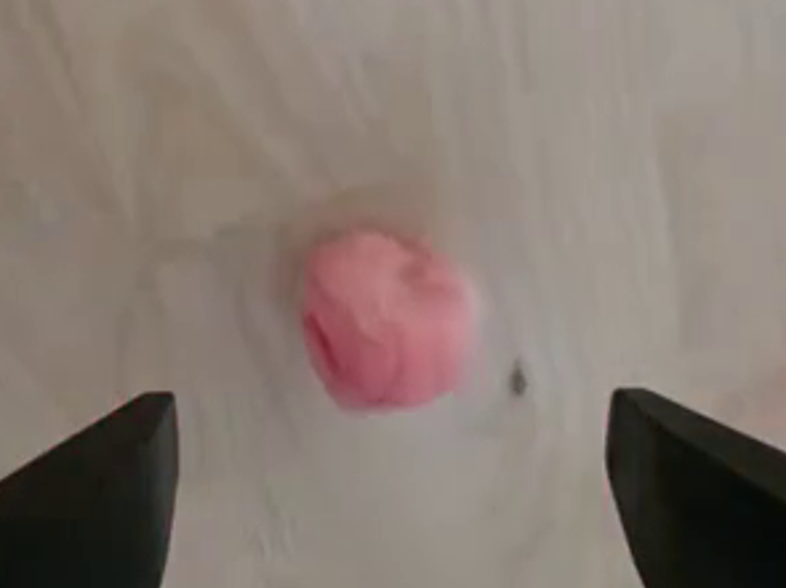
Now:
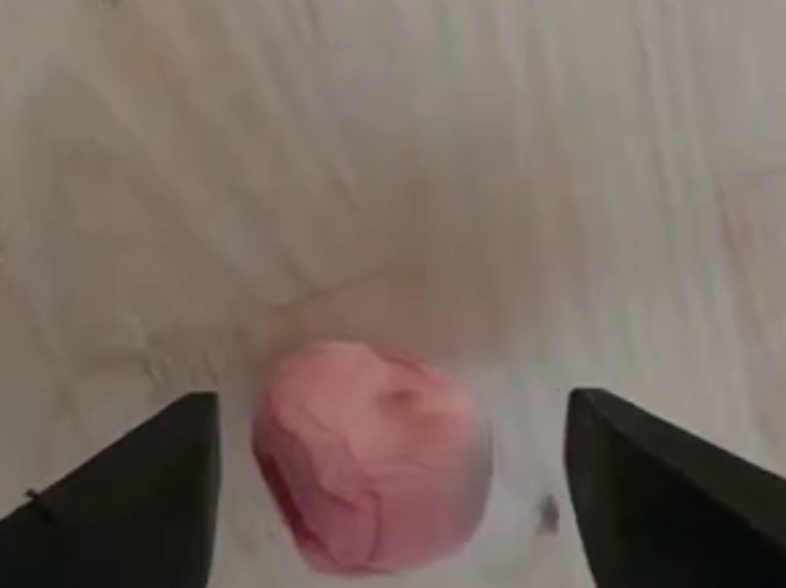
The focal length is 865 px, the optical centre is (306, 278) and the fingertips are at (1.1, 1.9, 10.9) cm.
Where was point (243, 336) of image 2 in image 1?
[290, 228]
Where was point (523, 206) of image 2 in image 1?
[506, 128]
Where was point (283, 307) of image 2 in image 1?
[321, 204]
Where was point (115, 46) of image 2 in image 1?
out of view
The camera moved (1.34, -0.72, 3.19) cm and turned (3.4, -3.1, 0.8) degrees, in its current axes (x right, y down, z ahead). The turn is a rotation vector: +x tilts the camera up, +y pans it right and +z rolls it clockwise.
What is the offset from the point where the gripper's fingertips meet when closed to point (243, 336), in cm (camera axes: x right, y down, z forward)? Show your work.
Same point in image 1: (290, 228)
Lens distortion: small
Without the rotation = (290, 228) rotated by (-3.4, 3.1, -0.8) degrees = (336, 279)
Parallax in x = 336 − 243 = 93 px
Pixels from centre = 336 − 306 = 30 px
Depth = (focal length × move right − pixels from centre × move ahead) / parallax = (865 × 1.34 − 30 × 3.19) / 93 = (1159.1 − 95.7) / 93 = 1063.4 / 93 = 11.4 cm
Right of the camera = (x − centre x) × depth / focal length = (243 − 306) × 11.4 / 865 = -0.8 cm
Down from the camera = (y − centre y) × depth / focal length = (336 − 278) × 11.4 / 865 = 0.8 cm
Offset = (right, down, depth) − fingertips = (-0.8, 0.8, 11.4) − (1.1, 1.9, 10.9) = (-1.9, -1.1, 0.5) cm
Between the fingers? maybe
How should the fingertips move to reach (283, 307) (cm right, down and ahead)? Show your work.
Same point in image 1: (321, 204)
Lens distortion: small
Without the rotation = (321, 204) rotated by (-3.4, 3.1, -0.8) degrees = (367, 255)
Parallax in x = 367 − 283 = 84 px
Pixels from centre = 367 − 306 = 61 px
Depth = (focal length × move right − pixels from centre × move ahead) / parallax = (865 × 1.34 − 61 × 3.19) / 84 = (1159.1 − 194.59) / 84 = 964.51 / 84 = 11.5 cm
Right of the camera = (x − centre x) × depth / focal length = (283 − 306) × 11.5 / 865 = -0.3 cm
Down from the camera = (y − centre y) × depth / focal length = (307 − 278) × 11.5 / 865 = 0.4 cm
Offset = (right, down, depth) − fingertips = (-0.3, 0.4, 11.5) − (1.1, 1.9, 10.9) = (-1.4, -1.5, 0.6) cm
Between the fingers? maybe
